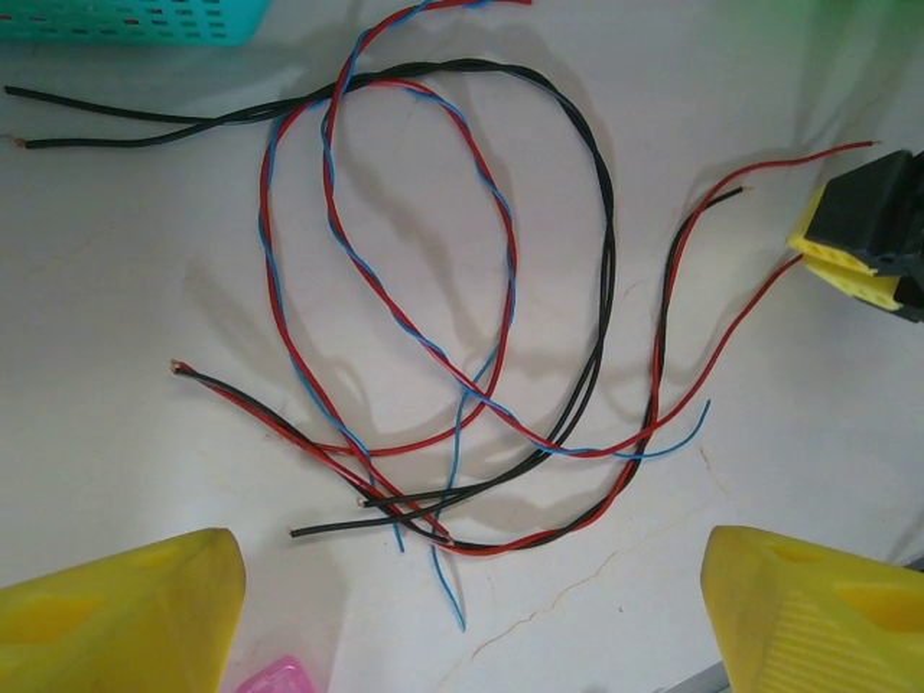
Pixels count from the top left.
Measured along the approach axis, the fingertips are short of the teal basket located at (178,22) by 191 mm.
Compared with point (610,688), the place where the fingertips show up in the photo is higher.
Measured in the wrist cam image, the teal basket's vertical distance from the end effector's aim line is 91 mm up.
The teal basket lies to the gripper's left.
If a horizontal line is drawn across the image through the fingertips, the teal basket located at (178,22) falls above it.
